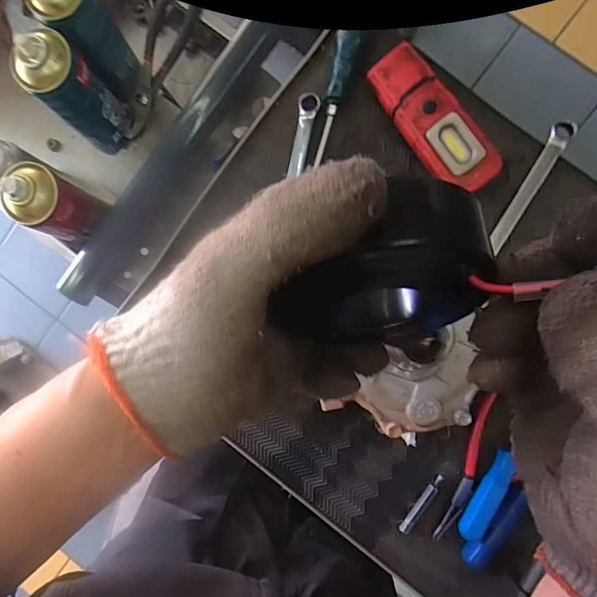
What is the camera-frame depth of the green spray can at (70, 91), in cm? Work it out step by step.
Edge pixels: (16, 34), (119, 151)
Real span across the view ≈ 17.4 cm
Apparent span = √((119 − 16)² + (151 − 34)²) = 156 px
Focal length ≈ 430 px
Depth = focal length × real span ÷ apparent span = 430 × 17.4 ÷ 156 = 48.0 cm
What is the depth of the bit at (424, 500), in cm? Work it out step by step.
Edge pixels: (443, 475), (401, 533)
Real span across the view ≈ 7.8 cm
Apparent span = √((443 − 401)² + (533 − 475)²) = 72 px
Depth = focal length × real span ÷ apparent span = 430 × 7.8 ÷ 72 = 46.6 cm
